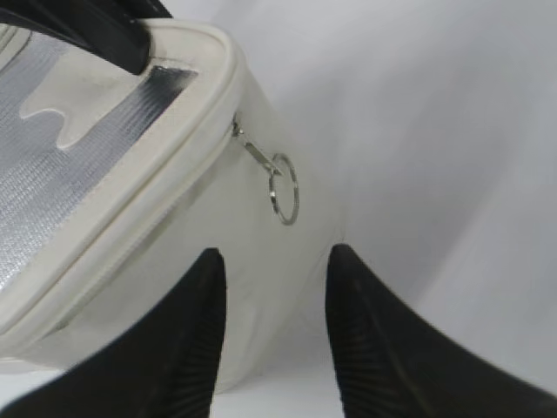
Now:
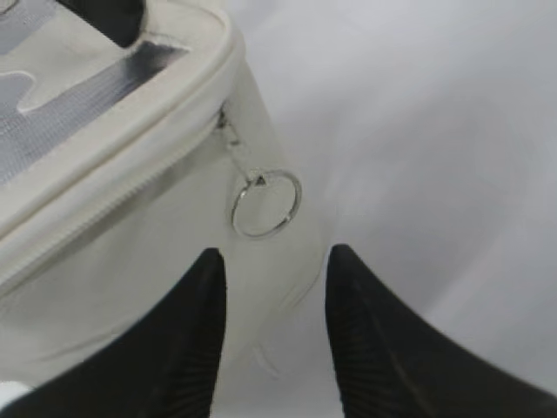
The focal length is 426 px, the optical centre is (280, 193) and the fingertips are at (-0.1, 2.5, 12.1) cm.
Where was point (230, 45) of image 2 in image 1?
[233, 64]
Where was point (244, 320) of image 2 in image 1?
[284, 296]
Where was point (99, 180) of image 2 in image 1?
[144, 201]
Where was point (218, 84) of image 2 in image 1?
[228, 101]
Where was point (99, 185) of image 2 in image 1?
[145, 205]
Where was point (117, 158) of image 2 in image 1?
[154, 180]
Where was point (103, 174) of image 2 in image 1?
[145, 196]
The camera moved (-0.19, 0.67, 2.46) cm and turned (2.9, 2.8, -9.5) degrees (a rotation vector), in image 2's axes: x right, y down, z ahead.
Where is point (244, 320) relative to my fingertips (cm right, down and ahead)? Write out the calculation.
Same point in image 1: (284, 296)
Lens distortion: small
Without the rotation = (284, 296) rotated by (-2.9, -2.8, 9.5) degrees = (244, 317)
Parallax in y = 317 - 320 = -3 px, too small to triangulate
Estimated depth: about 18.5 cm
Right of the camera = (x - centre x) * depth / focal length = (244 - 280) * 18.5 / 426 = -1.6 cm
Down from the camera = (y - centre y) * depth / focal length = (320 - 193) * 18.5 / 426 = 5.5 cm
From the fingertips = (right, down, depth) - fingertips = (-1.6, 5.5, 18.5) - (-0.1, 2.5, 12.1) = (-1.5, 3.0, 6.4) cm
Would the fingertips close on that exact spot? no
